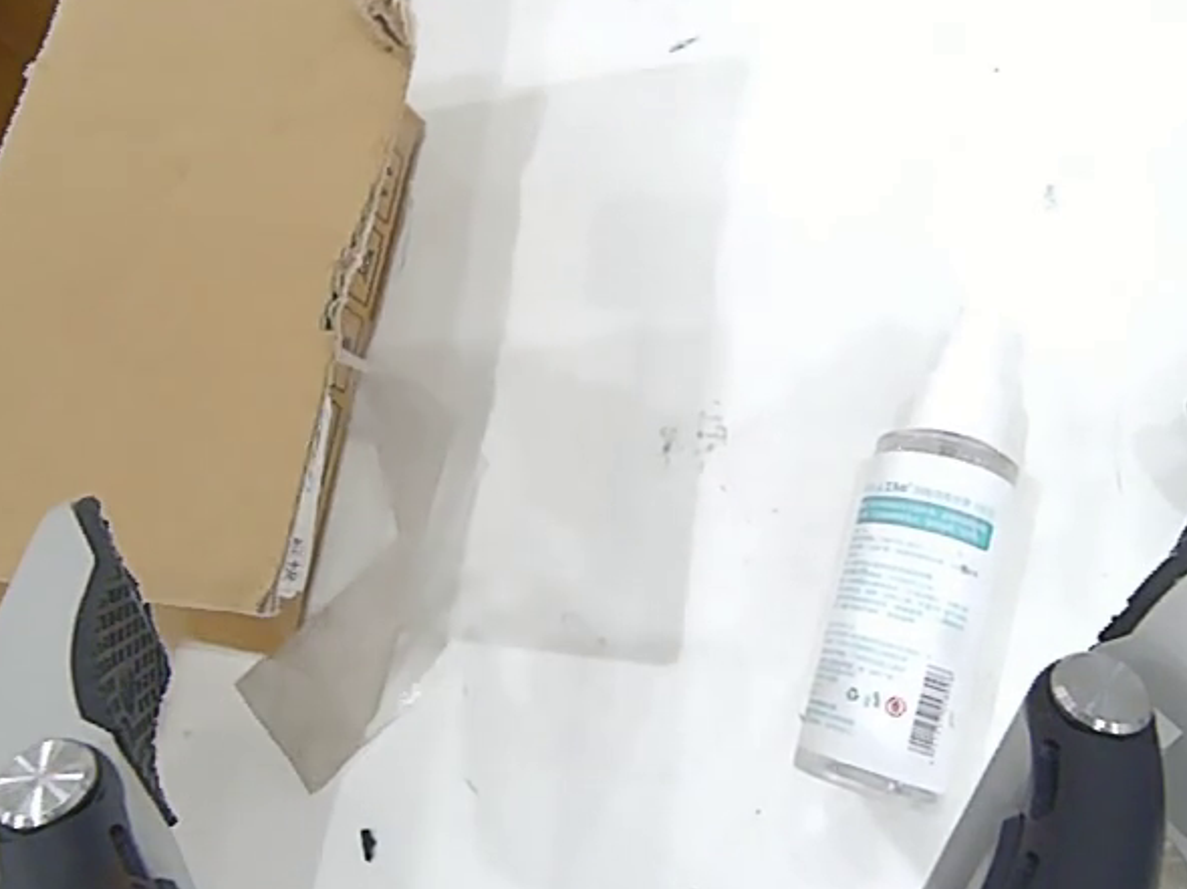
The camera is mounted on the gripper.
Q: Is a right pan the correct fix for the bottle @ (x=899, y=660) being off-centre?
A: yes
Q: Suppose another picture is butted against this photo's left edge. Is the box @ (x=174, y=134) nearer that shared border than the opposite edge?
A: yes
